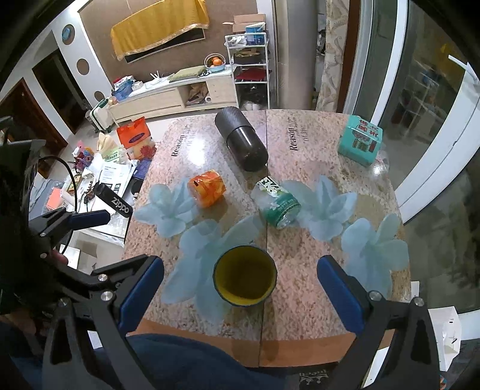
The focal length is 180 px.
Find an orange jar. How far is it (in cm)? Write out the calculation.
Position in the image: (207, 187)
Edge pixels: (199, 175), (217, 202)
Apparent size = √((217 − 199)² + (202 − 175)²) = 32 px
Physical size ≈ 6.3 cm
Distance = focal length × physical size / apparent size = 180 × 6.3 / 32 = 35.4 cm
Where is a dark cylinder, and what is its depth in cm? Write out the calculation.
Position in the image: (241, 142)
Edge pixels: (227, 147), (255, 130)
Apparent size = √((255 − 227)² + (147 − 130)²) = 33 px
Physical size ≈ 7.2 cm
Distance = focal length × physical size / apparent size = 180 × 7.2 / 33 = 39.3 cm
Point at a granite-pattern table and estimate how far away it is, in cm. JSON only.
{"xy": [300, 288], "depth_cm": 28.6}
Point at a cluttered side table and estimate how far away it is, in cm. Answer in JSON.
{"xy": [101, 177], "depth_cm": 81.0}
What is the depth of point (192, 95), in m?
1.778
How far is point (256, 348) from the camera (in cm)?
24.3
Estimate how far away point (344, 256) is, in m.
0.298
